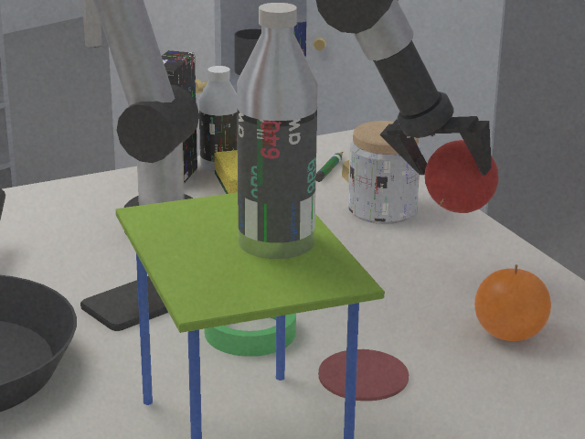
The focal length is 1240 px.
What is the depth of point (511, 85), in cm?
420.1
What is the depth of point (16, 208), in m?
1.596
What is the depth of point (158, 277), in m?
1.004
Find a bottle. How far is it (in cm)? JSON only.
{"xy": [277, 141], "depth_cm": 99.1}
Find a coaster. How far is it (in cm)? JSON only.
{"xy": [371, 375], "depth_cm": 123.6}
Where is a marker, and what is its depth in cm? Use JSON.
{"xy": [328, 166], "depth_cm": 170.6}
